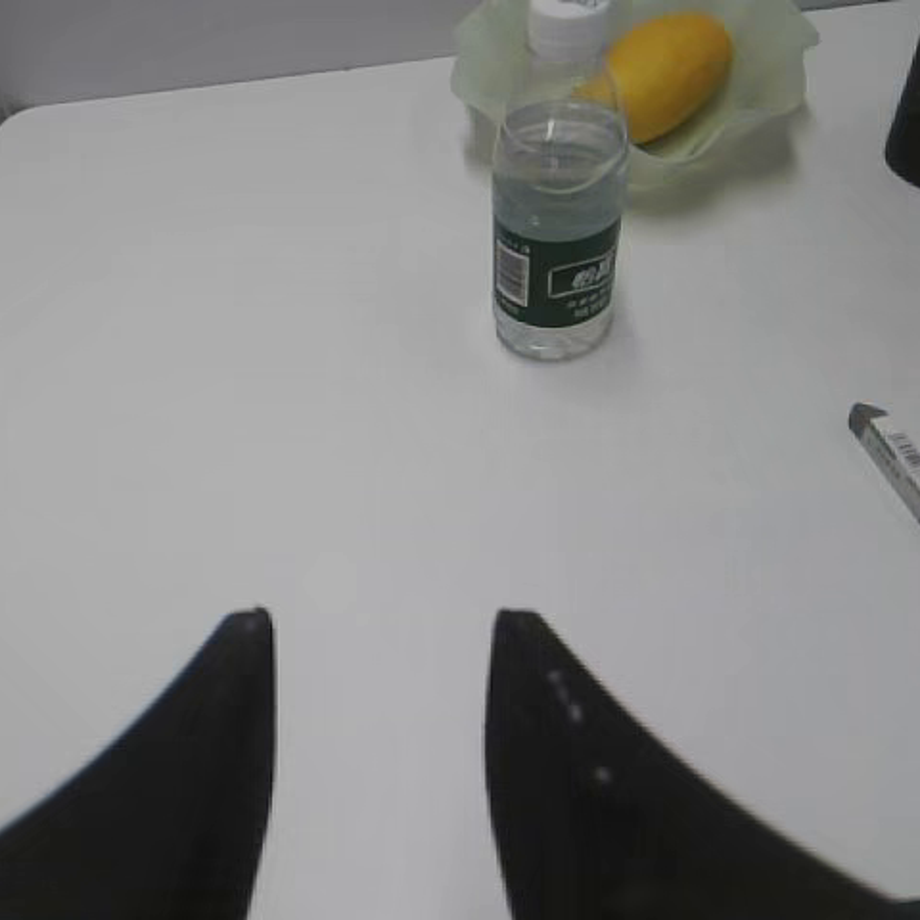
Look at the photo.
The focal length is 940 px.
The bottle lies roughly 32 cm from the fingertips.
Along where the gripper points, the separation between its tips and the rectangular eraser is 26 cm.
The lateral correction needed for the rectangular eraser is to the right.
